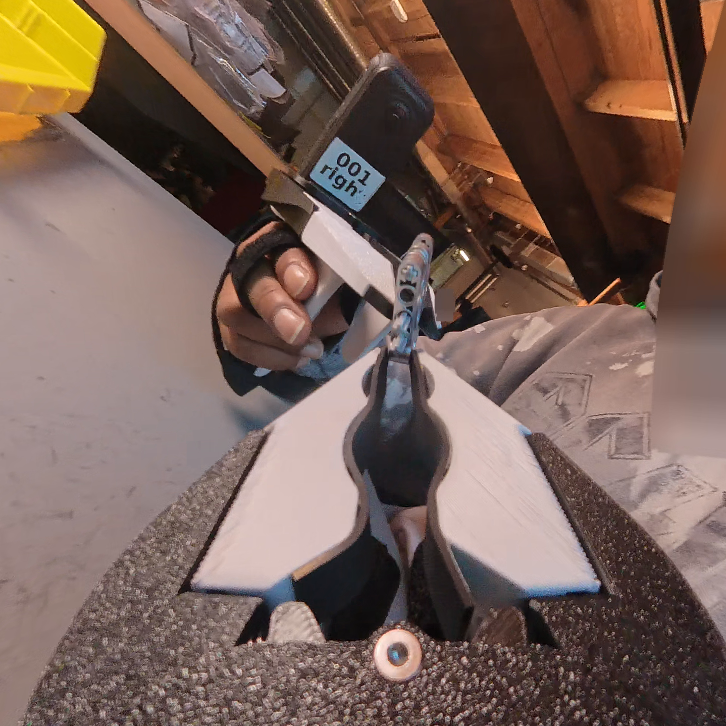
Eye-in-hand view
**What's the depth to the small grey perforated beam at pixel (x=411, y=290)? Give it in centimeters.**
14.1

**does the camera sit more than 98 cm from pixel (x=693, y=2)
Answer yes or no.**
yes

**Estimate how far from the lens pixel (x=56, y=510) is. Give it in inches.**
6.4

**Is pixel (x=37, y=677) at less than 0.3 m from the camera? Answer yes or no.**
yes

